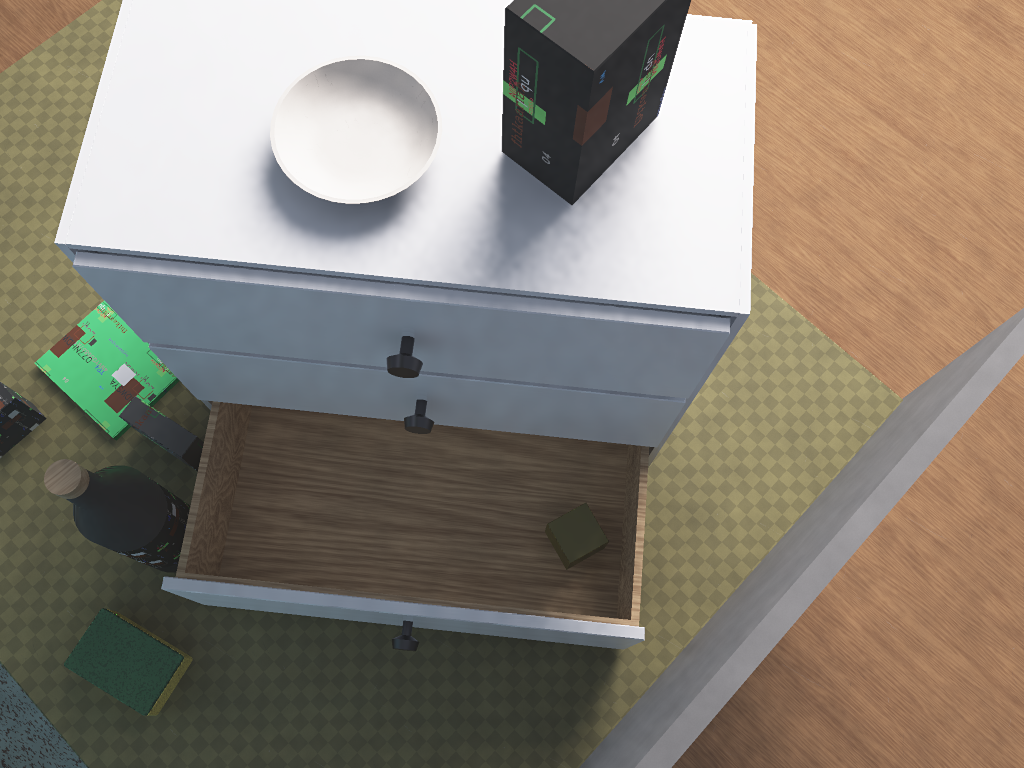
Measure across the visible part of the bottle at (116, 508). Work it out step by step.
True size ≈ 7.5 cm
Edges: (101, 545), (133, 468)
Size in the image = √((133 − 101)² + (545 − 468)²) = 83 px
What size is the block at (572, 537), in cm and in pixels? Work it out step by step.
True size ≈ 5.5 cm
Edges: (554, 548), (598, 523)
Size in the image = √((598 − 554)² + (548 − 523)²) = 51 px
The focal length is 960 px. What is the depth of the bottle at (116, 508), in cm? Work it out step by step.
Distance from the camera = focal length × true size ÷ size in the image = 960 × 7.5 ÷ 83 = 86.7 cm
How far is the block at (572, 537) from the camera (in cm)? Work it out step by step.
Distance from the camera = focal length × true size ÷ size in the image = 960 × 5.5 ÷ 51 = 103.5 cm
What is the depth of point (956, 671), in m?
1.678
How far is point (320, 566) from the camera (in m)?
1.060
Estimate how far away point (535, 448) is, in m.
1.109
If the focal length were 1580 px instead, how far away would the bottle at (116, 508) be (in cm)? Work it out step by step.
Distance from the camera = focal length × true size ÷ size in the image = 1580 × 7.5 ÷ 83 = 142.8 cm
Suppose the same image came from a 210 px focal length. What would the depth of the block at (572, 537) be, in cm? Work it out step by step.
Distance from the camera = focal length × true size ÷ size in the image = 210 × 5.5 ÷ 51 = 22.6 cm
